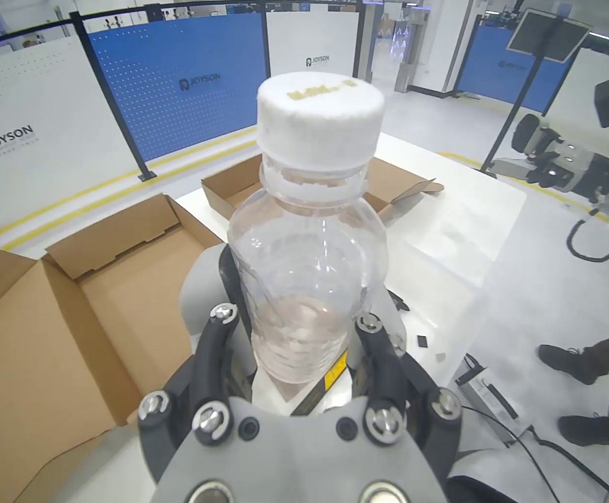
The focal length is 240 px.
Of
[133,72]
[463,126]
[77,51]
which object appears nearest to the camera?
[77,51]

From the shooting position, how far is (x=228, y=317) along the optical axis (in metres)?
0.091

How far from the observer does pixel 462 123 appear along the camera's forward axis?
2.982 metres

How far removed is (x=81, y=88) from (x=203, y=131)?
3.131ft

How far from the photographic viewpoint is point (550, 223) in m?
1.664

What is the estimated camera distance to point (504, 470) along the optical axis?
0.512 meters

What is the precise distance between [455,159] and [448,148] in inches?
9.45

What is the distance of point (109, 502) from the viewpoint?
0.196 m

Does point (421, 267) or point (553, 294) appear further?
point (553, 294)

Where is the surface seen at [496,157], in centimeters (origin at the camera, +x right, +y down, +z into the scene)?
(196.3, -96.6, 237.9)

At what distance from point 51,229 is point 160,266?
2.021m

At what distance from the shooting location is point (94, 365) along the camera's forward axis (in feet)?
0.790

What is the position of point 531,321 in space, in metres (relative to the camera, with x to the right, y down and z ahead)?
(1.147, 0.348, 1.123)

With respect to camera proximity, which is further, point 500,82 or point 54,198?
point 500,82

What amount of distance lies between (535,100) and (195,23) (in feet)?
13.978

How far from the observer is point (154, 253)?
42.1 centimetres

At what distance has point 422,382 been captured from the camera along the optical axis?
0.076 metres

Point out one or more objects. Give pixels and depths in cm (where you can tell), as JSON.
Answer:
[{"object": "cardboard box", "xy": [86, 308], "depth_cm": 32.7}, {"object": "clear white-capped bottle", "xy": [305, 231]}]
